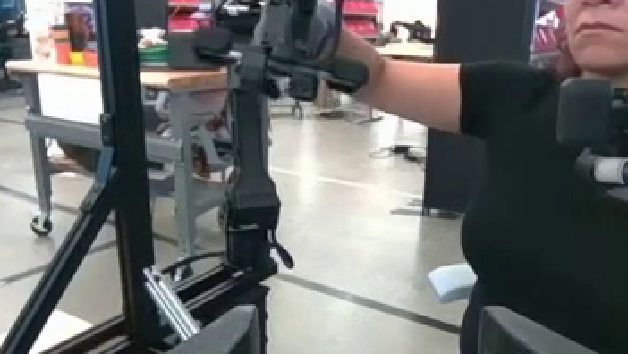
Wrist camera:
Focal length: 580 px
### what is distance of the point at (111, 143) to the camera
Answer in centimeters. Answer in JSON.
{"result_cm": 64.0}

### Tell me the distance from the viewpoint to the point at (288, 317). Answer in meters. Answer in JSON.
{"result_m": 2.481}

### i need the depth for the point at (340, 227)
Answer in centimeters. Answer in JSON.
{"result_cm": 354.0}

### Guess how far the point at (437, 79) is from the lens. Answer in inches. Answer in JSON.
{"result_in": 29.2}

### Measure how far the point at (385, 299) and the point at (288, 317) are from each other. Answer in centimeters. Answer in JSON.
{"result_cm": 47.4}

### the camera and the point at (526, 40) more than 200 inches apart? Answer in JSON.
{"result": false}

